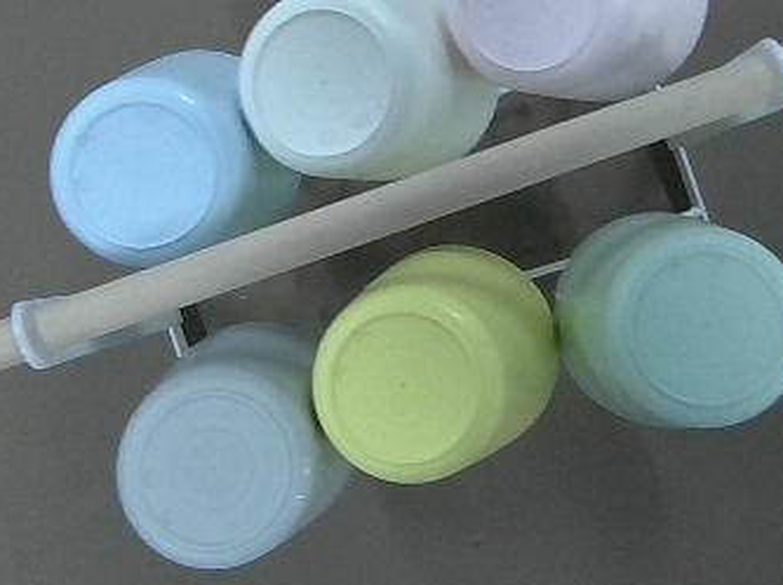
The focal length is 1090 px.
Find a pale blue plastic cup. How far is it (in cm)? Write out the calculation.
Position in the image: (678, 313)
Edges: (680, 217), (680, 426)
Size in pixels = 426 − 217 = 209 px
True size ≈ 6.1 cm
Depth = focal length × true size ÷ size in pixels = 1090 × 6.1 ÷ 209 = 31.8 cm
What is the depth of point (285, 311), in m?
0.47
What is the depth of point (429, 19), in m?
0.34
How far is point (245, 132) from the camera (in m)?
0.33
